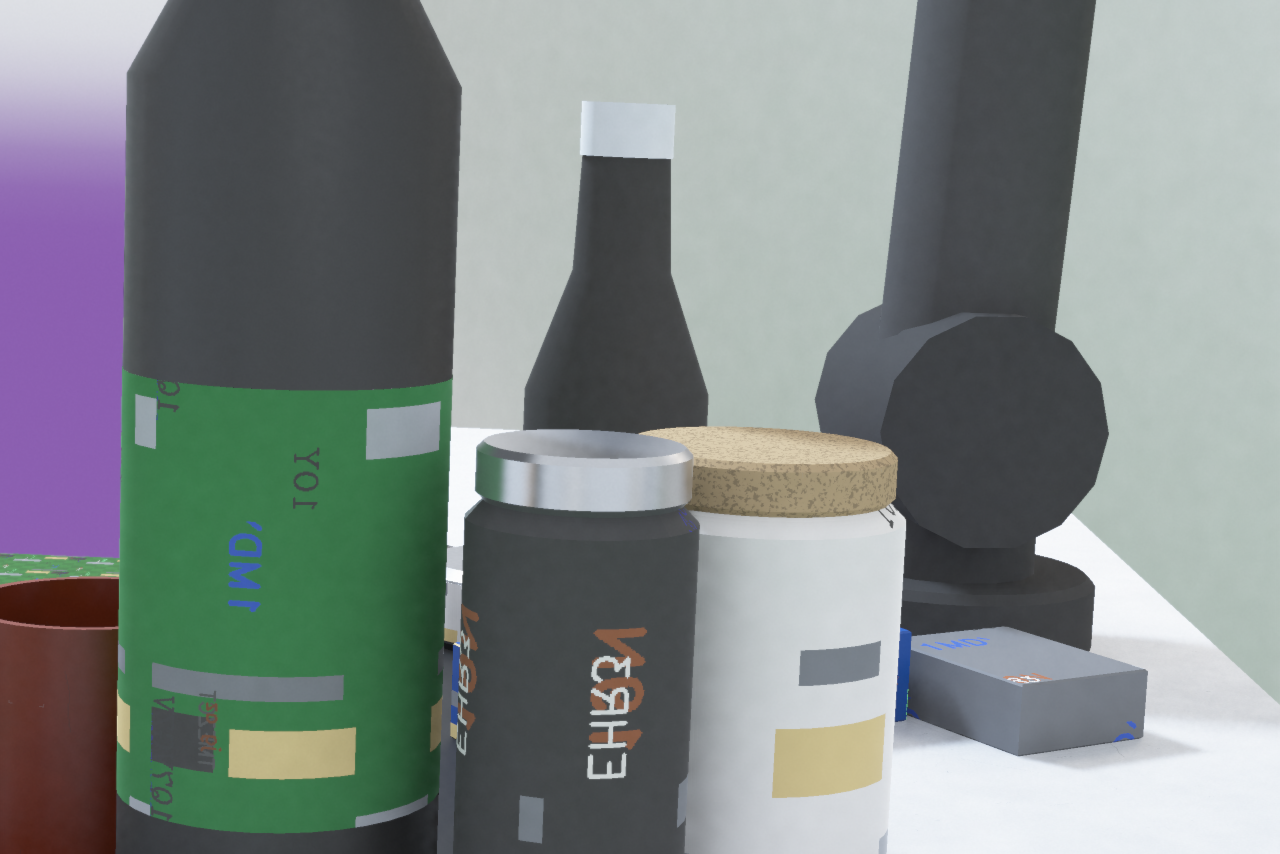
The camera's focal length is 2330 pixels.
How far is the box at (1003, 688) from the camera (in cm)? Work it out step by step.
Actual size ≈ 9.2 cm
Edges: (910, 660), (1143, 731)
Size in pixels = √((1143 - 910)² + (731 - 660)²) = 244 px
Depth = focal length · actual size / size in pixels = 2330 · 9.2 / 244 = 87.9 cm
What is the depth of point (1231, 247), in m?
4.099
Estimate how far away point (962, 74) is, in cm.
98.1
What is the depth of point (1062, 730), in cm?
87.0
